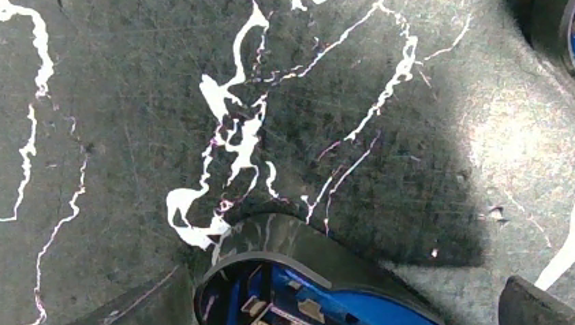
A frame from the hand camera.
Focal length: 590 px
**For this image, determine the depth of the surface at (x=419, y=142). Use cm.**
I'd estimate 13.8cm.

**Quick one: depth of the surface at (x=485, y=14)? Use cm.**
The surface at (x=485, y=14) sits about 12.6cm away.

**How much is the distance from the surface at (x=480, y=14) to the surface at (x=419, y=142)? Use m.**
~0.031m

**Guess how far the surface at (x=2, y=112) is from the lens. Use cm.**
That's 13.6cm.

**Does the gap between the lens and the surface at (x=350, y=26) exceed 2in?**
Yes.

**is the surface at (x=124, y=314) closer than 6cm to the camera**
No.

